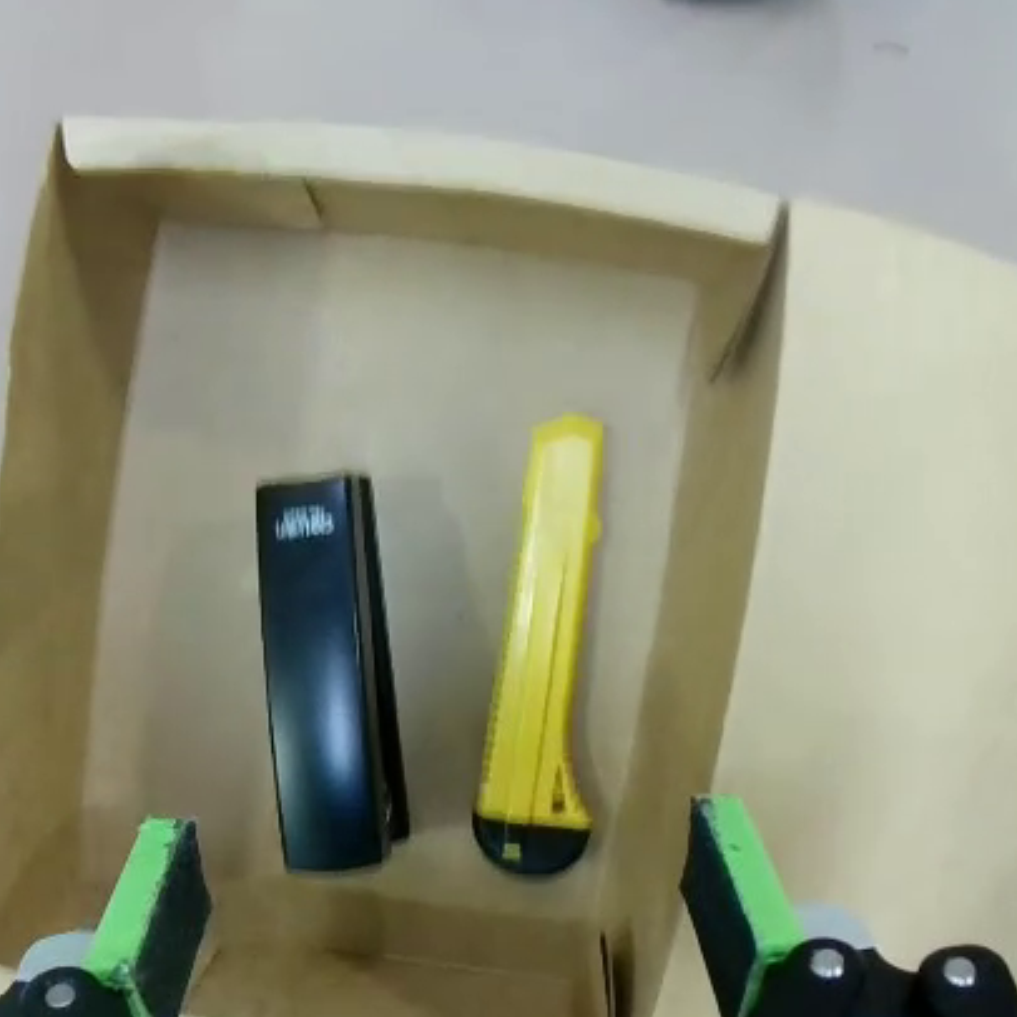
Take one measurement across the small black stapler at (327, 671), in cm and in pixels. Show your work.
True size ~ 10.8 cm
Opposite edges: (306, 480), (349, 870)
Apparent size = sqrt((349 - 306)**2 + (870 - 480)**2) = 392 px
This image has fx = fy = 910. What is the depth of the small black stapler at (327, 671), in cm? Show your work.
Distance from the camera = focal length * true size / apparent size = 910 * 10.8 / 392 = 25.1 cm
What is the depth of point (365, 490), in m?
0.273
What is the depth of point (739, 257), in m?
0.207
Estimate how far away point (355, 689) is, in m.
0.245
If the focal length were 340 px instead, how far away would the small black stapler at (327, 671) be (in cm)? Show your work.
Distance from the camera = focal length * true size / apparent size = 340 * 10.8 / 392 = 9.4 cm
